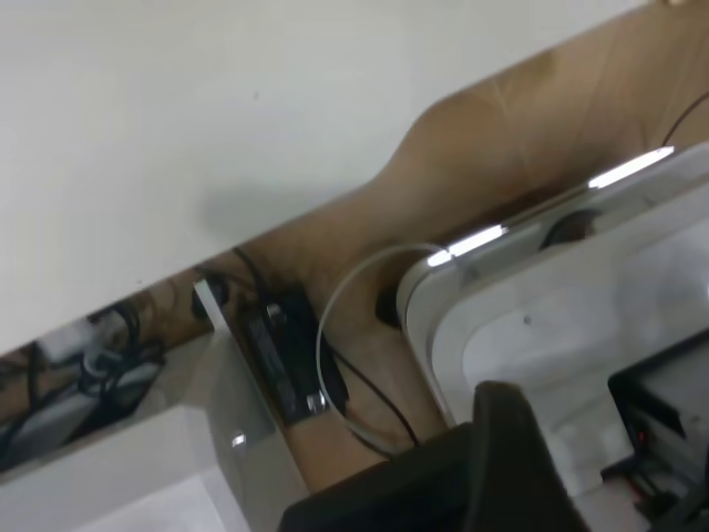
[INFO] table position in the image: (223, 110)
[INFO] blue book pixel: not in the image
